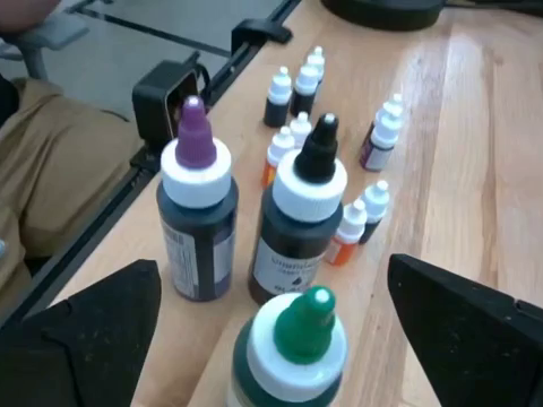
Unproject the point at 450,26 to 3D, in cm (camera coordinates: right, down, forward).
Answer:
(21.7, -21.6, 46.5)

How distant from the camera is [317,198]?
13.9cm

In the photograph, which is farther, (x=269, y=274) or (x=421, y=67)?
(x=421, y=67)

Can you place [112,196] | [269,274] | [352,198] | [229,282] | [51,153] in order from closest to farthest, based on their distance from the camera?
[269,274], [229,282], [112,196], [352,198], [51,153]

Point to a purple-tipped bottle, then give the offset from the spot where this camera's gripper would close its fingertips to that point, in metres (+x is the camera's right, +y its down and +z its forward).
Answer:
[196, 215], offset (-0.032, -0.014, 0.037)

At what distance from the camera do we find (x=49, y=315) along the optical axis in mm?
65

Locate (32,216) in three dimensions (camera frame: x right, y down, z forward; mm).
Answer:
(-367, 20, 532)

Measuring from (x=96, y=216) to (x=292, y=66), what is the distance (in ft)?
0.792

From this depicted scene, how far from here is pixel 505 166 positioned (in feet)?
1.011

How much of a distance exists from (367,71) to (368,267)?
8.98 inches

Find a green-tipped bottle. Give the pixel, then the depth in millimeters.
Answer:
(291, 340), 93 millimeters

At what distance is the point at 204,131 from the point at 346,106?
23.6cm

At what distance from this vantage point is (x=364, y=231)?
23.1cm

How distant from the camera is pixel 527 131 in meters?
0.342

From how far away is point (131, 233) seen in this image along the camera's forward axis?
8.92 inches

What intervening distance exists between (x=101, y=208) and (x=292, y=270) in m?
0.143

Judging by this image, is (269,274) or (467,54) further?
(467,54)

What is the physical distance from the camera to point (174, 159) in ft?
0.450

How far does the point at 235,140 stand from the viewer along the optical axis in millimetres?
291

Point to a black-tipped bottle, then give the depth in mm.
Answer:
[302,215], 144 mm
